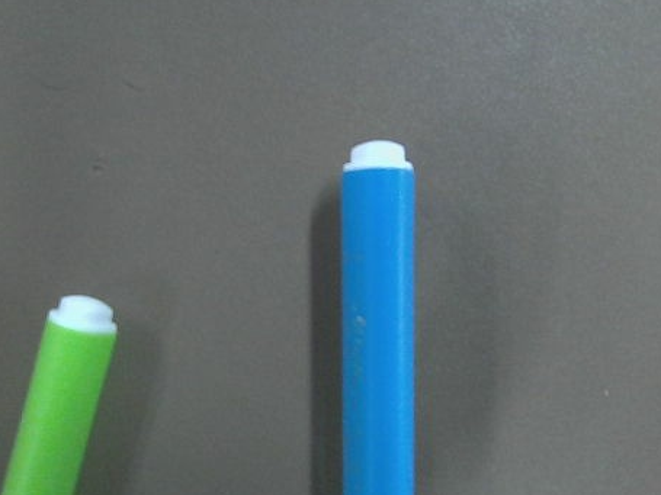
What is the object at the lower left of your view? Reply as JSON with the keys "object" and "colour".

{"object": "pen or marker", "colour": "green with a white end"}

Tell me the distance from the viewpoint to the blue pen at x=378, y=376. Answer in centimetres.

It's about 16.0 cm away.

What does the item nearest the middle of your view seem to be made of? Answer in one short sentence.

It seems to be made of plastic.

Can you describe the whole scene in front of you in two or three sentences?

I see two pens or markers with white ends on a plain, dark grey-brown surface. A blue one stands upright in the picture near the middle, and a green one leans at the lower left. Both run off the bottom of the view, and soft shadows fall beside them.

